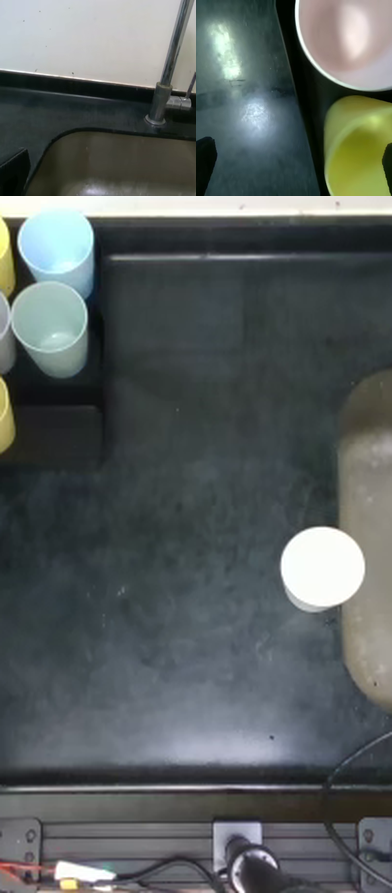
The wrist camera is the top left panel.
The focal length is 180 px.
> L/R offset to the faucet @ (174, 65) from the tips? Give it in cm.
Right by 11 cm
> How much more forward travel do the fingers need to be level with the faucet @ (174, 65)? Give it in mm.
314 mm
